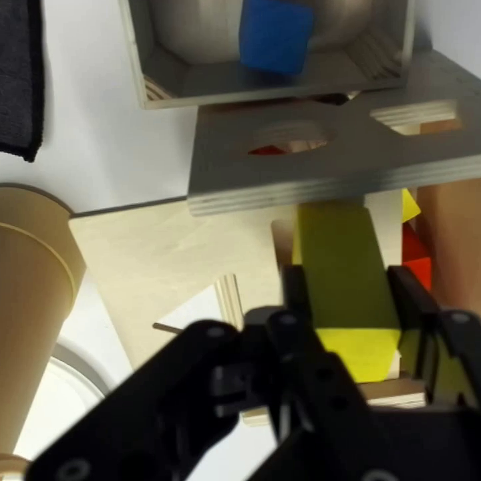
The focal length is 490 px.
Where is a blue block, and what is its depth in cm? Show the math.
Location: (276, 36)
Endpoints: (239, 32), (308, 45)
Span in the image = sqrt((308 - 239)^2 + (45 - 32)^2) = 70 px
Real span: about 3.2 cm
Distance from the camera = focal length * real span / span in the image = 490 * 3.2 / 70 = 22.4 cm
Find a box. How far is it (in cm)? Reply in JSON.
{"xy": [357, 160], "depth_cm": 18.3}
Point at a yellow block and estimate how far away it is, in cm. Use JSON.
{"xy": [347, 274], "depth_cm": 16.1}
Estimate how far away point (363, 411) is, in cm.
8.6
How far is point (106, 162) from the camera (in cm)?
32.1
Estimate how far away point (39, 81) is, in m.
0.29
